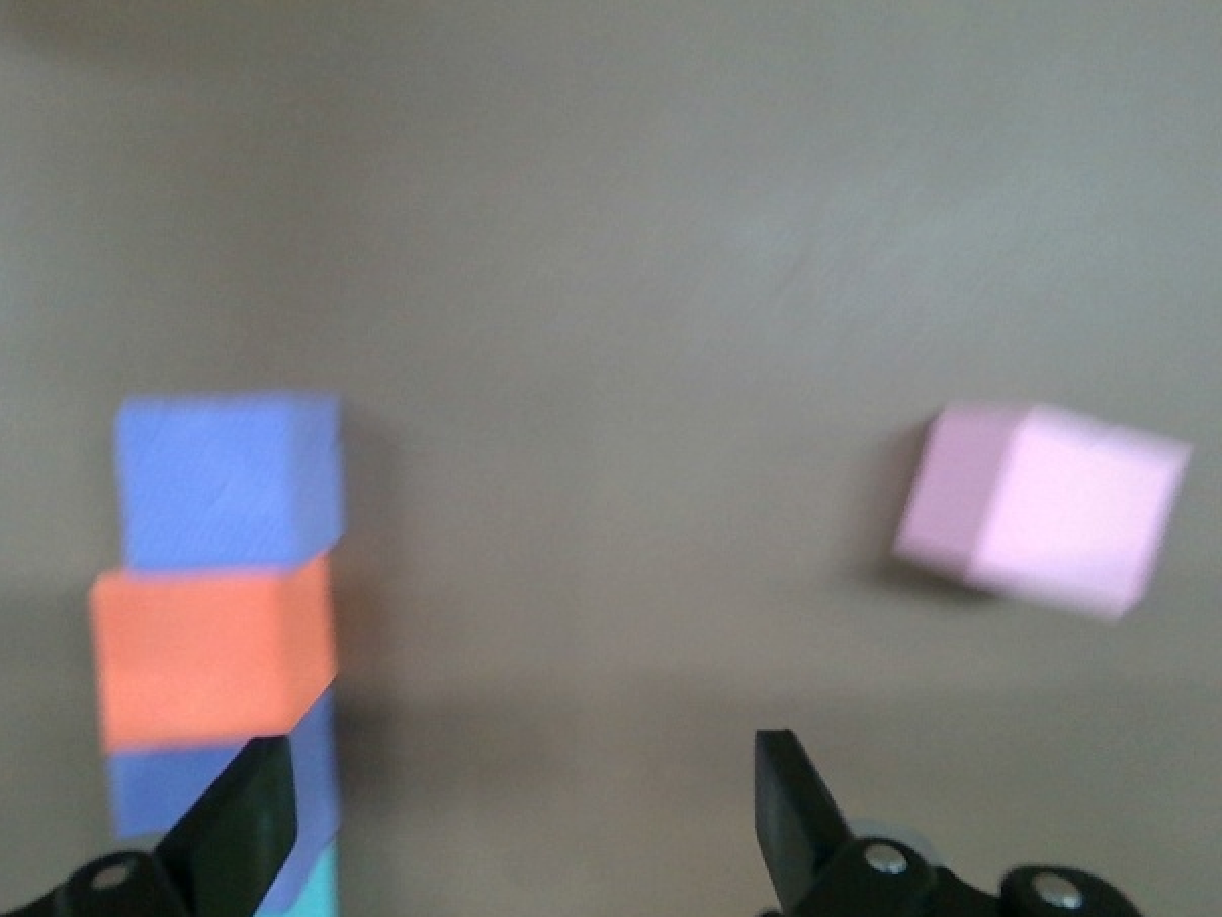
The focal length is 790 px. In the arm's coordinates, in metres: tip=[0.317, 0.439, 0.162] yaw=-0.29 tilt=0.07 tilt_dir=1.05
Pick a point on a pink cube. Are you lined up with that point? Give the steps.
Pink cube: at (1040, 503)
Going straight down, the gripper lands at: (544, 582)
Error right in the image ≈ 0.175 m
Error up in the image ≈ 0.036 m
Image right, in the arm's axes = (cos(yaw), sin(yaw)) = (cos(-0.29), sin(-0.29)) = (0.958, -0.286)
Image up, in the arm's axes = (-sin(yaw), cos(yaw)) = (0.286, 0.958)
Move = error right · image right + error up · image up = 0.175 · (0.958, -0.286) + 0.036 · (0.286, 0.958) = (0.178, -0.016) m
Goal = tip + move = (0.317, 0.439) + (0.178, -0.016) = (0.495, 0.423) m
Distance to move = √(0.178² + (-0.016)²) = 0.179 m
Lined up (within 0.02 m)? 0.179 ≥ 0.02, so no
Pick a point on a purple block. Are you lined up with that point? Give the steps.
Purple block: at (158, 786)
Going straight down, the gripper lands at: (544, 582)
Error right in the image ≈ -0.131 m
Error up in the image ≈ -0.056 m
Image right, in the arm's axes = (cos(yaw), sin(yaw)) = (cos(-0.29), sin(-0.29)) = (0.958, -0.286)
Image up, in the arm's axes = (-sin(yaw), cos(yaw)) = (0.286, 0.958)
Move = error right · image right + error up · image up = -0.131 · (0.958, -0.286) + (-0.056) · (0.286, 0.958) = (-0.142, -0.016) m
Goal = tip + move = (0.317, 0.439) + (-0.142, -0.016) = (0.175, 0.423) m
Distance to move = √((-0.142)² + (-0.016)²) = 0.143 m
Lined up (within 0.02 m)? 0.143 ≥ 0.02, so no
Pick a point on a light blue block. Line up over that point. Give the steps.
Light blue block: at (231, 482)
Going straight down, the gripper lands at: (544, 582)
Error right in the image ≈ -0.101 m
Error up in the image ≈ 0.048 m
Image right, in the arm's axes = (cos(yaw), sin(yaw)) = (cos(-0.29), sin(-0.29)) = (0.958, -0.286)
Image up, in the arm's axes = (-sin(yaw), cos(yaw)) = (0.286, 0.958)
Move = error right · image right + error up · image up = -0.101 · (0.958, -0.286) + 0.048 · (0.286, 0.958) = (-0.083, 0.075) m
Goal = tip + move = (0.317, 0.439) + (-0.083, 0.075) = (0.234, 0.514) m
Distance to move = √((-0.083)² + 0.075²) = 0.112 m
Lined up before moving (within 0.02 m)? 0.112 ≥ 0.02, so no
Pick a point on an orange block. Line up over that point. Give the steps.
Orange block: at (221, 656)
Going straight down, the gripper lands at: (544, 582)
Error right in the image ≈ -0.107 m
Error up in the image ≈ -0.011 m
Image right, in the arm's axes = (cos(yaw), sin(yaw)) = (cos(-0.29), sin(-0.29)) = (0.958, -0.286)
Image up, in the arm's axes = (-sin(yaw), cos(yaw)) = (0.286, 0.958)
Move = error right · image right + error up · image up = -0.107 · (0.958, -0.286) + (-0.011) · (0.286, 0.958) = (-0.106, 0.020) m
Goal = tip + move = (0.317, 0.439) + (-0.106, 0.020) = (0.211, 0.459) m
Distance to move = √((-0.106)² + 0.020²) = 0.108 m
Lined up before moving (within 0.02 m)? 0.108 ≥ 0.02, so no
